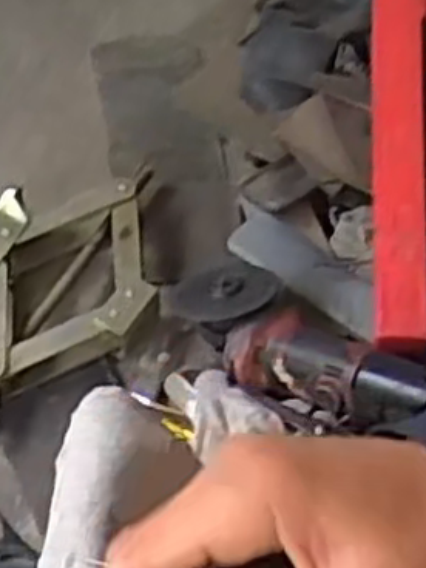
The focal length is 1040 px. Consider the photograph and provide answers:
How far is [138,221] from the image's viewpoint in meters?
0.956

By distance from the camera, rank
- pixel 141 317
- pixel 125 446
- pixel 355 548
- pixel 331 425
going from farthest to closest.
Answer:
pixel 141 317 → pixel 331 425 → pixel 125 446 → pixel 355 548

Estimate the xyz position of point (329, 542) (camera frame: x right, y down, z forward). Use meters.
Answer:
(0.033, 0.074, 0.292)

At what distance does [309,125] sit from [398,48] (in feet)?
0.338

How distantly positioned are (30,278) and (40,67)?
0.791ft

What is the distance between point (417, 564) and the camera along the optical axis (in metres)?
0.289

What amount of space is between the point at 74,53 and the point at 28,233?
0.827ft

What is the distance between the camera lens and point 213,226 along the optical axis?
100.4cm

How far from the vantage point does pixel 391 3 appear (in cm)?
98.7

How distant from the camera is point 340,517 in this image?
291 millimetres

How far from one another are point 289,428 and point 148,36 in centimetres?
47.3

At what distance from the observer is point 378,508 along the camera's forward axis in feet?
0.960

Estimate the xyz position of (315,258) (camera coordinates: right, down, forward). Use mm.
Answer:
(90, -21, 917)

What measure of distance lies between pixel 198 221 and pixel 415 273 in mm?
252

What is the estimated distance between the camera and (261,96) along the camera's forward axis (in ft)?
3.301

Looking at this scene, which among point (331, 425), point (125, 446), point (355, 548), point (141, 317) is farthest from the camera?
point (141, 317)

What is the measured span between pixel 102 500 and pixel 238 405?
381 millimetres

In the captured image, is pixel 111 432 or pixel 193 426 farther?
pixel 193 426

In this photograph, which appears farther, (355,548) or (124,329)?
(124,329)

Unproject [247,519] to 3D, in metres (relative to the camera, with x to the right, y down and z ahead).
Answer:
(0.010, 0.068, 0.296)

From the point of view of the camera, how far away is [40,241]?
0.956m

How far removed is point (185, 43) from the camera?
1.091 meters

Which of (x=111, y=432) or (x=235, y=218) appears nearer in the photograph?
(x=111, y=432)
